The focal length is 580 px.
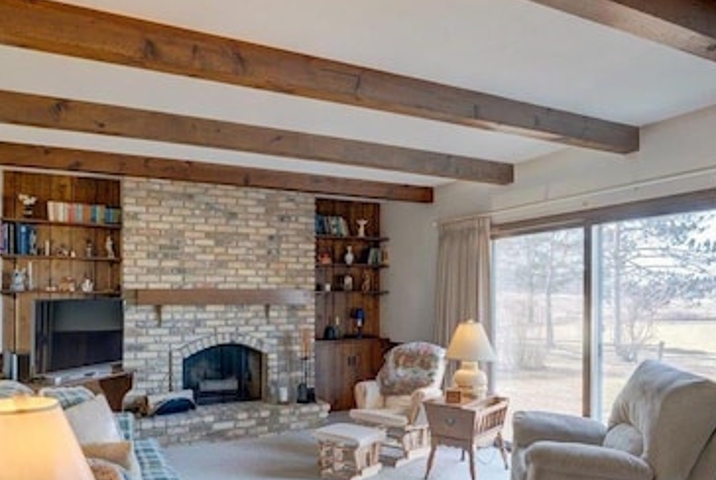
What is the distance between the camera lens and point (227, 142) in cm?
406

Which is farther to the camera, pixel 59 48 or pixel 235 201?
pixel 235 201

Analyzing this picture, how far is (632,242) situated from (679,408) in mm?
1742

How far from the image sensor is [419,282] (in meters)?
6.54

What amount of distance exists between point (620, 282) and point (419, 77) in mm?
2245

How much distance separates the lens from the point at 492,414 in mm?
4266

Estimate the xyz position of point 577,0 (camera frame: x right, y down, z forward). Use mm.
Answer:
(744, -804, 2072)

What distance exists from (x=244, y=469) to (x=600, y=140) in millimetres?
3585

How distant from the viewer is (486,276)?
5466mm

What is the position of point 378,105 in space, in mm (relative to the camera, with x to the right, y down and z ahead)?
(107, -713, 3200)

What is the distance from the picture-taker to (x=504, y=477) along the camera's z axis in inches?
171

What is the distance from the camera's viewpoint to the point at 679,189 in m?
3.89

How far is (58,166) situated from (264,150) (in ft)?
5.91

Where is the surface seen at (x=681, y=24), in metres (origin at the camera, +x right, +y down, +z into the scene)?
(1.21, -0.79, 2.27)

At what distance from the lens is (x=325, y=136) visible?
445 cm

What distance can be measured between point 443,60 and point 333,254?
4.21 metres

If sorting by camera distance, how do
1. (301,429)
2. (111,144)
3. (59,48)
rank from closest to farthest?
(59,48)
(111,144)
(301,429)

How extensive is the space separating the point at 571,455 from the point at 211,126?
3.00 m

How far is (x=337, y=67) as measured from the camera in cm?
303

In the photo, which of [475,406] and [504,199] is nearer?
[475,406]

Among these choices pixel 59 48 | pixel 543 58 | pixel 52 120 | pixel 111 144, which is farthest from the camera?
pixel 111 144

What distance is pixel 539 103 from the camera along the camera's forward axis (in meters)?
3.67

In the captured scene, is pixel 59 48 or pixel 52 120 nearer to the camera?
pixel 59 48
